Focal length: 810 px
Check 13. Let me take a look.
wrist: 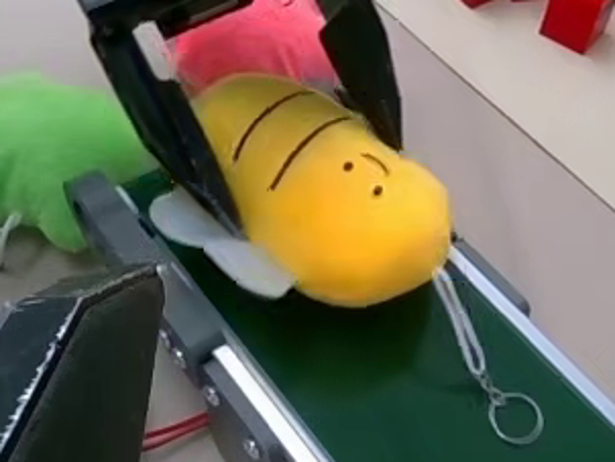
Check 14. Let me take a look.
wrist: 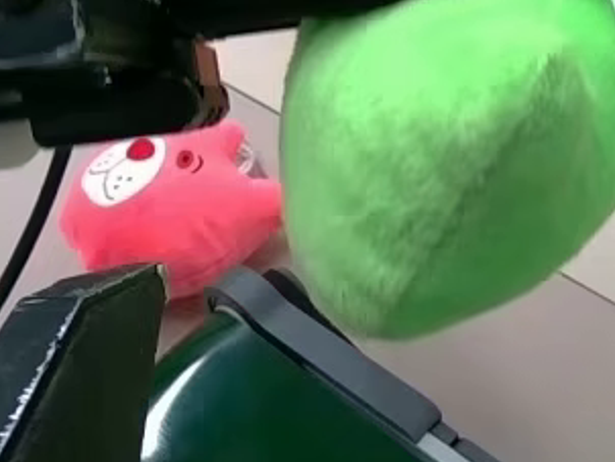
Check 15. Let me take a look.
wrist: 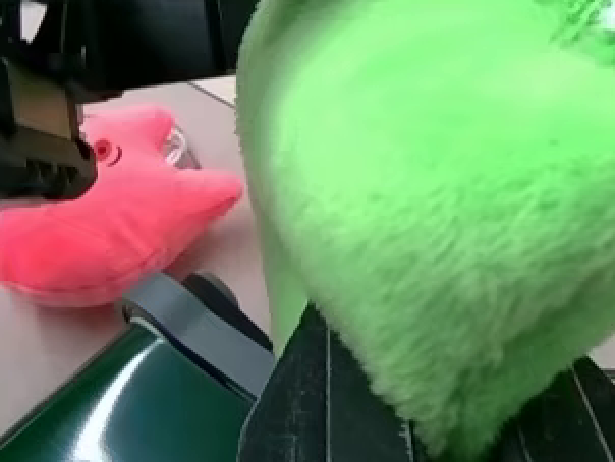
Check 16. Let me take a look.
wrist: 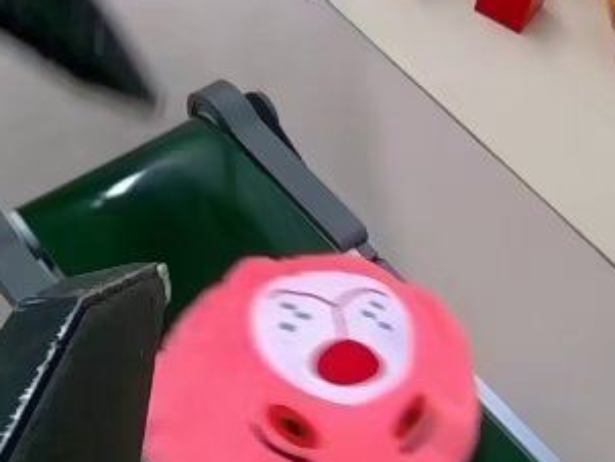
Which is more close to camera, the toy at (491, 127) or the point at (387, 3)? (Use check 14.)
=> the toy at (491, 127)
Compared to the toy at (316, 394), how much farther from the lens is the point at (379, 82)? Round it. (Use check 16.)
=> approx. 0.21 metres
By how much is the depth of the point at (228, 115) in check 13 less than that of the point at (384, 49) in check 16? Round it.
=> 0.15 metres
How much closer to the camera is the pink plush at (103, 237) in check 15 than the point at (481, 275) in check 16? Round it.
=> 0.07 metres
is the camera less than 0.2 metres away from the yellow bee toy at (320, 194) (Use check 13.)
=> no
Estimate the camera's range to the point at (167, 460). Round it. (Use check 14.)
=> approx. 0.24 metres
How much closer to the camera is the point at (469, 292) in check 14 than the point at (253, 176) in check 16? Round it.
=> 0.19 metres
